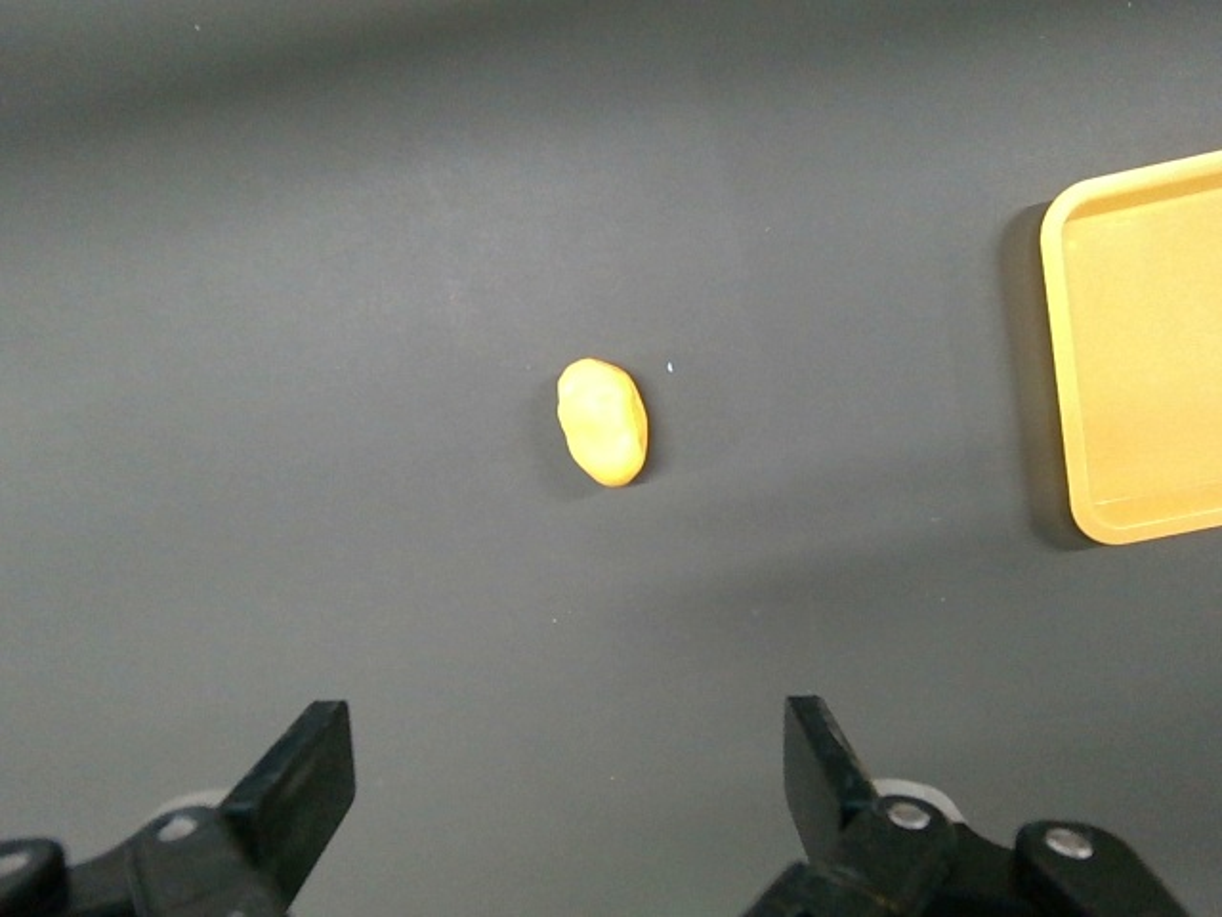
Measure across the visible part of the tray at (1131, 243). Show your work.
Actual size ≈ 26.4 cm
Edges: (1131, 170), (1131, 541)
Size in pixels = 541 − 170 = 371 px
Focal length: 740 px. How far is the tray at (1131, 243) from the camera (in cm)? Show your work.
Distance = focal length × actual size / size in pixels = 740 × 26.4 / 371 = 52.7 cm
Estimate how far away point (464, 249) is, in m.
0.55
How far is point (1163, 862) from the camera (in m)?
0.61
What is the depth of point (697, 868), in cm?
62.2
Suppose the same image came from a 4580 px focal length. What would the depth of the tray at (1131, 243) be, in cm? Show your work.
Distance = focal length × actual size / size in pixels = 4580 × 26.4 / 371 = 325.9 cm
